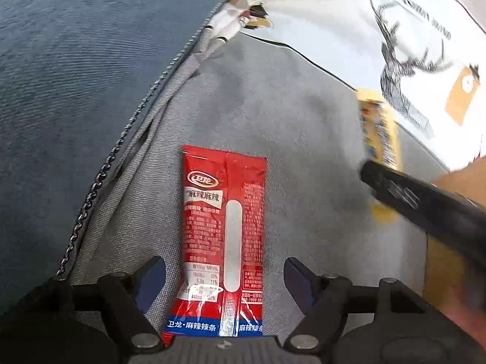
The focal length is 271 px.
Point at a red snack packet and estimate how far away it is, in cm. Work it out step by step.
Pixel: (222, 230)
Edge pixels: (181, 241), (263, 249)
Apparent span = √((263 - 181)² + (249 - 241)²) = 82 px
Physical span ≈ 5.5 cm
Distance from the camera = focal length × physical span / apparent span = 271 × 5.5 / 82 = 18.2 cm
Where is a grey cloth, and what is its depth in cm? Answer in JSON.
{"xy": [288, 118], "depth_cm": 23.6}
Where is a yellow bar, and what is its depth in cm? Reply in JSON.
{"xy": [379, 136], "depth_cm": 18.9}
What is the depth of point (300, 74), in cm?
26.4
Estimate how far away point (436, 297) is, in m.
0.20
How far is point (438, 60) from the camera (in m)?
0.31
